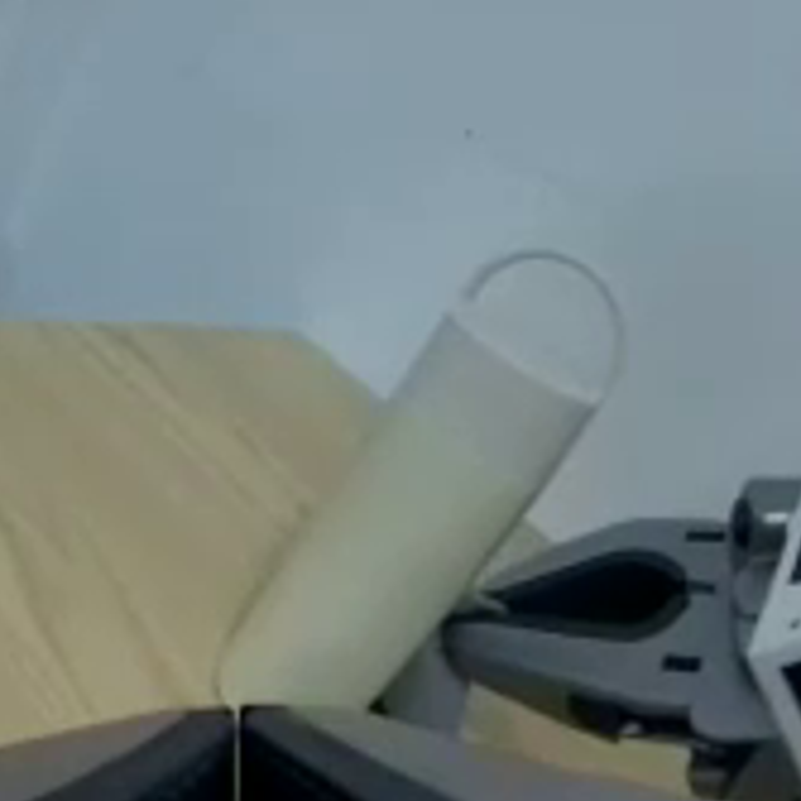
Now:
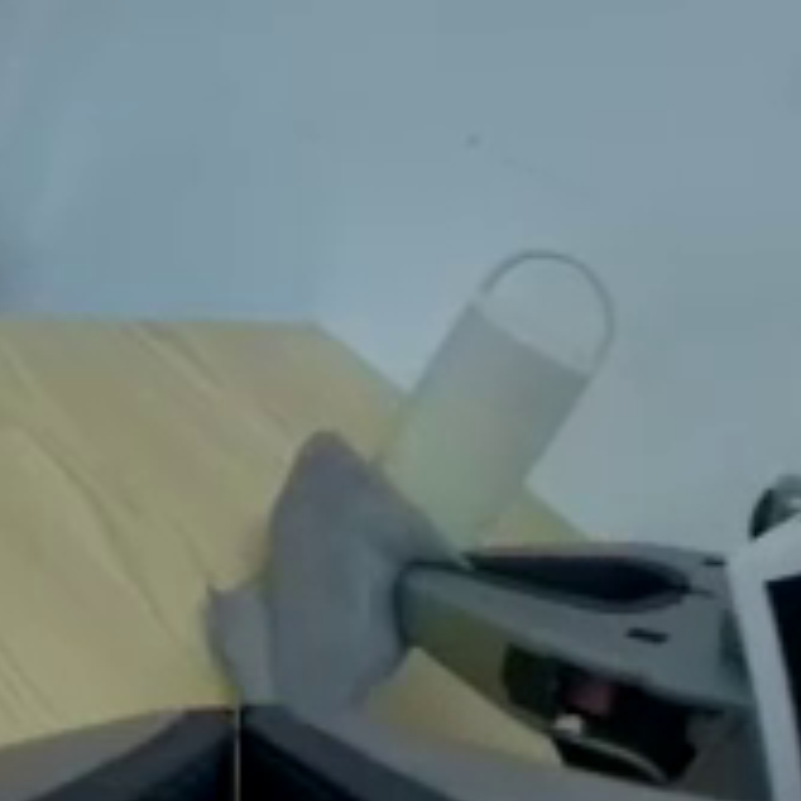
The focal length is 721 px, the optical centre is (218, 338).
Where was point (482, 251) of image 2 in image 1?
[473, 252]
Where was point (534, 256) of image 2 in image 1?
[531, 258]
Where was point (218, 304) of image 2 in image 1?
[193, 307]
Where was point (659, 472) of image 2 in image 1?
[665, 497]
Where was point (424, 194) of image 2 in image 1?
[412, 190]
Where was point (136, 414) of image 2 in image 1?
[75, 431]
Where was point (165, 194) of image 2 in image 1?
[140, 189]
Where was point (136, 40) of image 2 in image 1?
[113, 28]
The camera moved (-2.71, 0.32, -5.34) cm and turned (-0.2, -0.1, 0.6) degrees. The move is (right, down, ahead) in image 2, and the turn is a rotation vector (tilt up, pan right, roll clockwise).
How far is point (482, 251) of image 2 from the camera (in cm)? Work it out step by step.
Same point in image 1: (473, 252)
Lens distortion: too large to triangulate
Estimated depth ≈ 65.2 cm
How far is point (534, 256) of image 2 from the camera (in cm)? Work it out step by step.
Same point in image 1: (531, 258)
Lens distortion: too large to triangulate
Estimated depth ≈ 60.1 cm
